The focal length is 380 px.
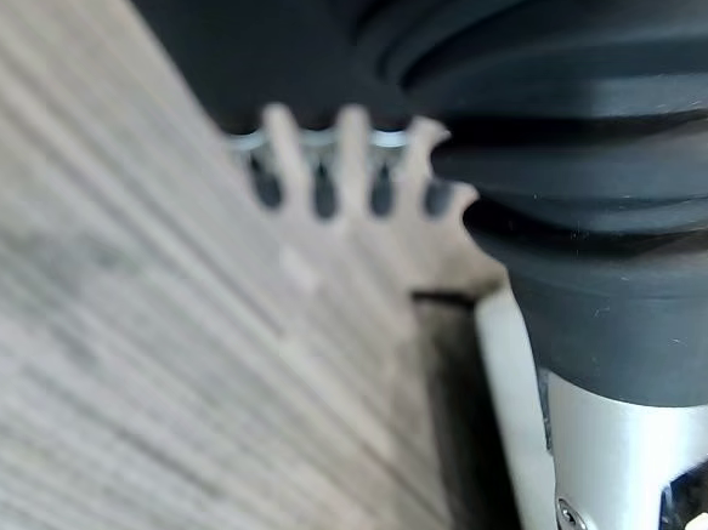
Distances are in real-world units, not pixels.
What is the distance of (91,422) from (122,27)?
356 millimetres

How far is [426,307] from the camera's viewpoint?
72.9cm

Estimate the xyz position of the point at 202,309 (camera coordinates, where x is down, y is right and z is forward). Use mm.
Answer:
(46, -155, 394)

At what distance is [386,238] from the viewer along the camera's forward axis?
2.149 feet

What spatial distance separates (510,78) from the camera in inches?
2.50

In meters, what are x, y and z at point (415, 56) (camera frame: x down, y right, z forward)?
(-0.040, 0.012, 0.074)

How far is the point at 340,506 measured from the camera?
495 millimetres

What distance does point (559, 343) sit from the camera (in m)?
0.095

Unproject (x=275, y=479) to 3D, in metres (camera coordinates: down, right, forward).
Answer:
(0.245, -0.090, 0.427)

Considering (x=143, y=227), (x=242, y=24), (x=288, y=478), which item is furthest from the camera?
(x=288, y=478)

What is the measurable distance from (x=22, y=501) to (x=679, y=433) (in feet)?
1.272

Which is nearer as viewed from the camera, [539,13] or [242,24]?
[539,13]

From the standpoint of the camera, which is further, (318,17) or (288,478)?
(288,478)

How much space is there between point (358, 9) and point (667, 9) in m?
0.046

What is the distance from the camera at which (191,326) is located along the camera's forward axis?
15.10 inches

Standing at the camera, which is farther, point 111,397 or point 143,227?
point 143,227

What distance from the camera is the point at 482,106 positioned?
7.2cm

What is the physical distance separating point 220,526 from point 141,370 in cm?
17.8

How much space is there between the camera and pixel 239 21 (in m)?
0.076

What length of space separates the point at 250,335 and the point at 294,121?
1.170 ft

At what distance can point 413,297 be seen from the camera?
696 millimetres

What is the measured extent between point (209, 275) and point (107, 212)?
0.105 m

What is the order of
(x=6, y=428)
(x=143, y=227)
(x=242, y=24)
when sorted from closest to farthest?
(x=242, y=24), (x=6, y=428), (x=143, y=227)
